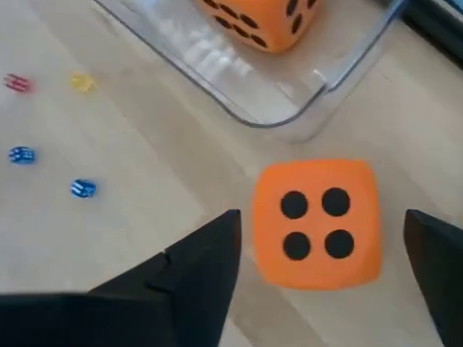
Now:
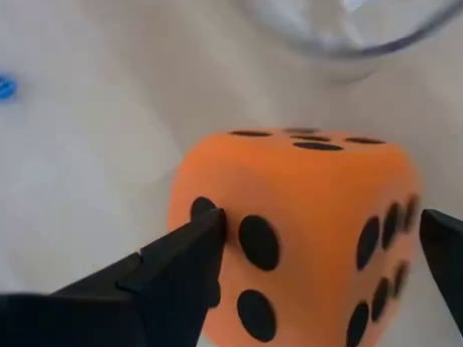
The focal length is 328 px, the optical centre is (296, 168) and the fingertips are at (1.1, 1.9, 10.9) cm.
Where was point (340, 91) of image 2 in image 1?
[300, 148]
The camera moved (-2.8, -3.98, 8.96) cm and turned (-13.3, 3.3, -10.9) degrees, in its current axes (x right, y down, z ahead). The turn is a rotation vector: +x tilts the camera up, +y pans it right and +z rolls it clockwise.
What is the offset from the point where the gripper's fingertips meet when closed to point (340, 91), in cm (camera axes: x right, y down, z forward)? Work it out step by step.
In image 1: (300, 148)
Lens distortion: small
Corrected for the turn = (300, 148) rotated by (13.3, -3.3, 10.9) degrees = (292, 69)
Parallax in x = 292 − 340 = -48 px
Pixels from centre = 292 − 296 = -4 px
Depth = (focal length × move right − pixels from centre × move ahead) ÷ parallax = (328 × (-2.8) − (-4) × 8.96) ÷ (-48) = (-918.4 − (-35.84)) ÷ (-48) = -882.56 ÷ (-48) = 18.4 cm
Right of the camera = (x − centre x) × depth ÷ focal length = (340 − 296) × 18.4 ÷ 328 = 2.5 cm
Down from the camera = (y − centre y) × depth ÷ focal length = (91 − 168) × 18.4 ÷ 328 = -4.3 cm
From the fingertips = (right, down, depth) − fingertips = (2.5, -4.3, 18.4) − (1.1, 1.9, 10.9) = (1.4, -6.2, 7.5) cm
Between the fingers? no
